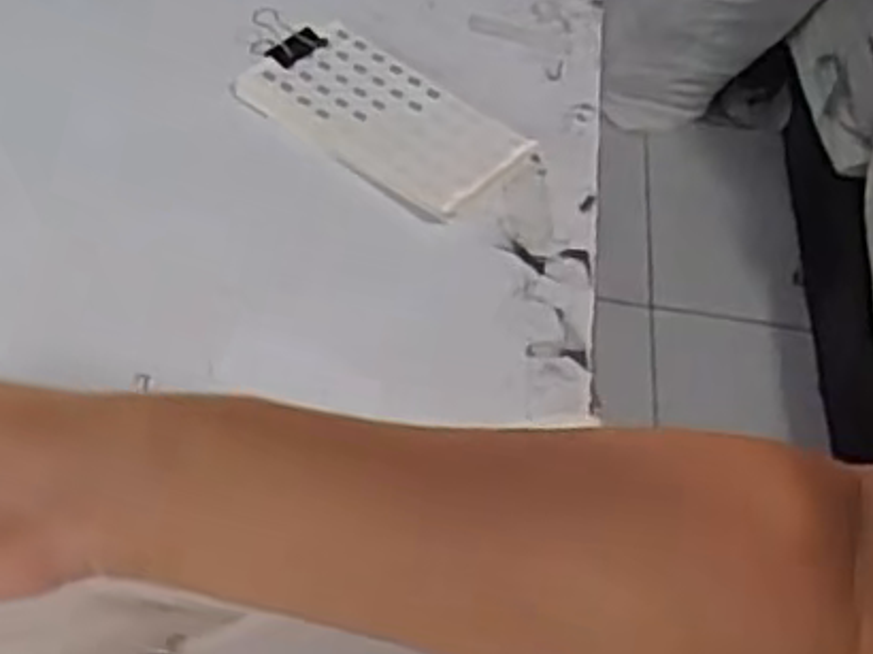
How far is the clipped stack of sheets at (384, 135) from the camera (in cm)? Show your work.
Edges: (267, 47), (491, 187)
Actual size ~ 13.6 cm
Size in pixels = sqrt((491 - 267)**2 + (187 - 47)**2) = 264 px
Focal length ~ 1230 px
Distance from the camera = focal length * actual size / size in pixels = 1230 * 13.6 / 264 = 63.4 cm
